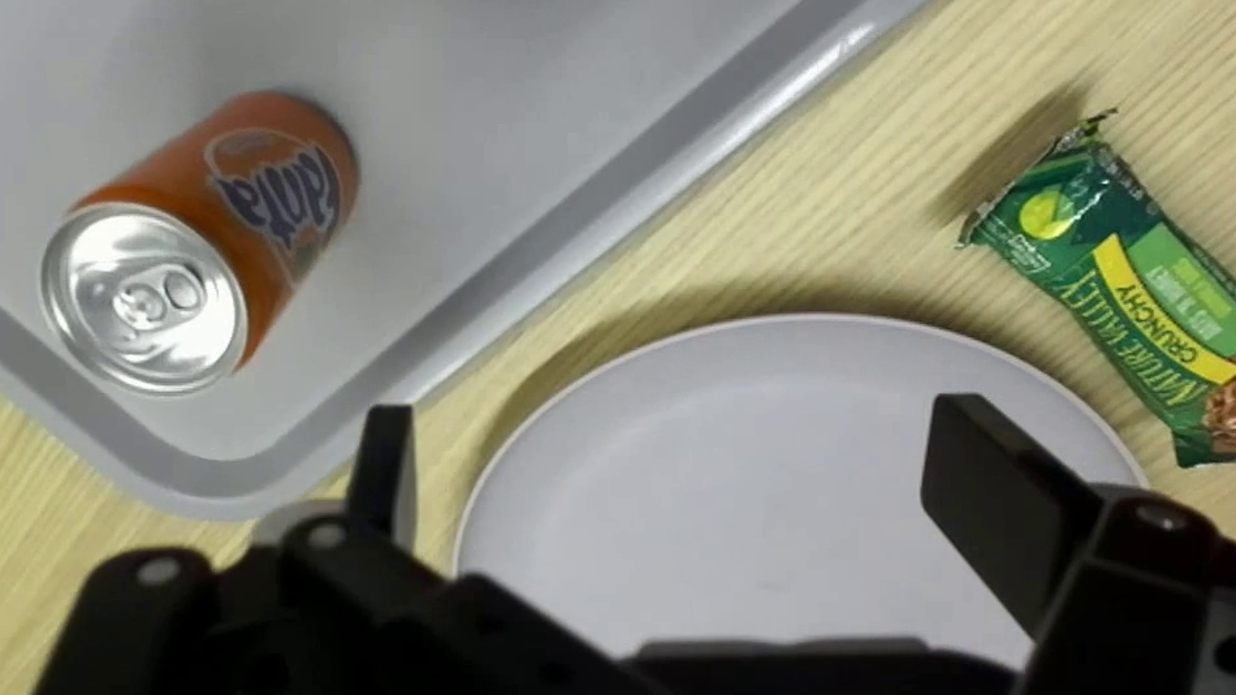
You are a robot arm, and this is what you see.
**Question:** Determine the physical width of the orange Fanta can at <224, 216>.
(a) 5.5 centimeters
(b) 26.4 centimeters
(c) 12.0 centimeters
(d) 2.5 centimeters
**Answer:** a

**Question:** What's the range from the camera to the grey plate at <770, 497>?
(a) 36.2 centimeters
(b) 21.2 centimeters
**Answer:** a

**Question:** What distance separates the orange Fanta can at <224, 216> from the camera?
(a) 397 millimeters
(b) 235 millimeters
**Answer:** b

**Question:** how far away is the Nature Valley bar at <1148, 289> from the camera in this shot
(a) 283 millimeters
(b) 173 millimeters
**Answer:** a

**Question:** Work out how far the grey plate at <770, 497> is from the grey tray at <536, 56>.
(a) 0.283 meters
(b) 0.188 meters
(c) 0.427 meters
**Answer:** b

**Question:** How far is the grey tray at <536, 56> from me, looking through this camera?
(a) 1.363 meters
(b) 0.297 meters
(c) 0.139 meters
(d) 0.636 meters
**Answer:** b

